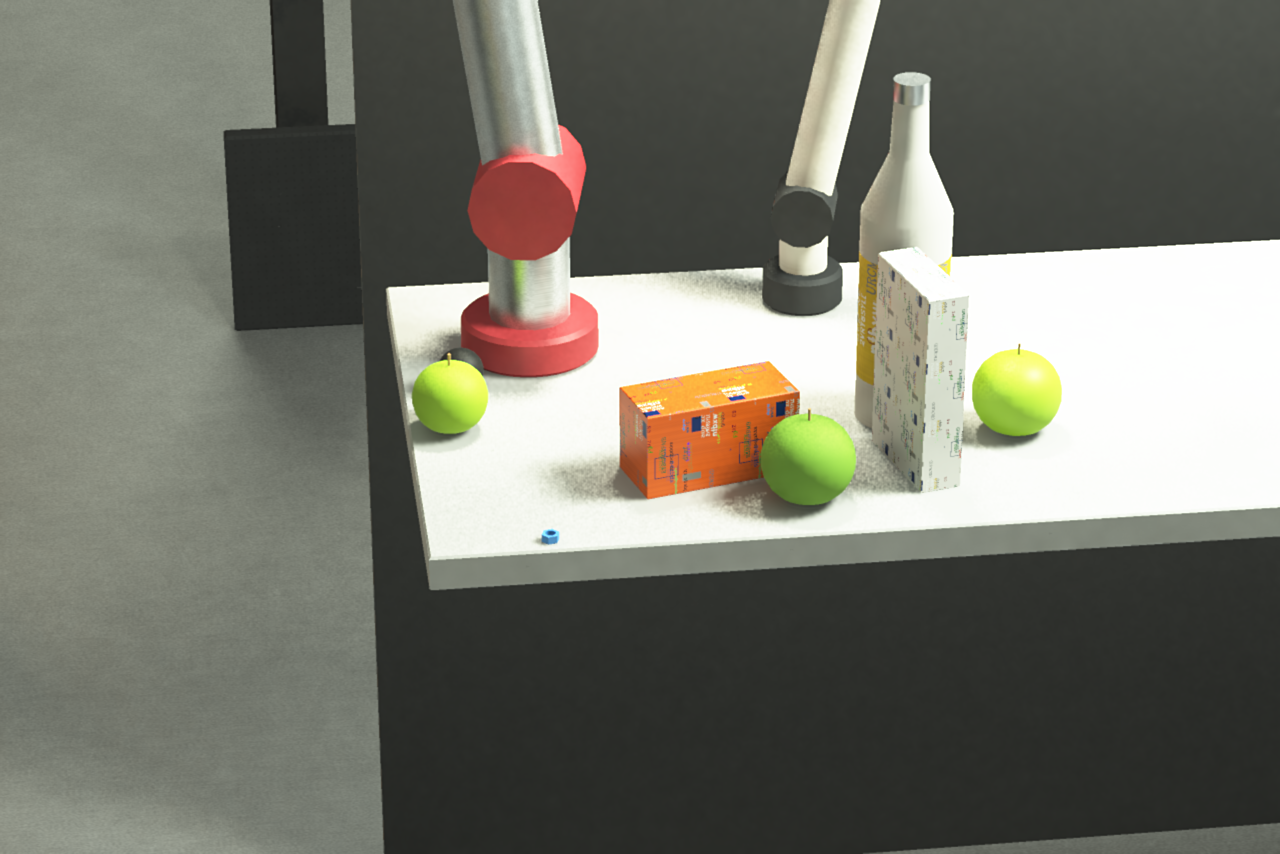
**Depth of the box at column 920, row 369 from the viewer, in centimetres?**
That's 274 centimetres.

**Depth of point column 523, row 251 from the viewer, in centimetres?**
That's 292 centimetres.

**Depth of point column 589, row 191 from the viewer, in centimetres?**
That's 342 centimetres.

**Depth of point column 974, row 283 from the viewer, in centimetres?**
That's 315 centimetres.

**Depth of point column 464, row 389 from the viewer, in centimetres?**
That's 284 centimetres.

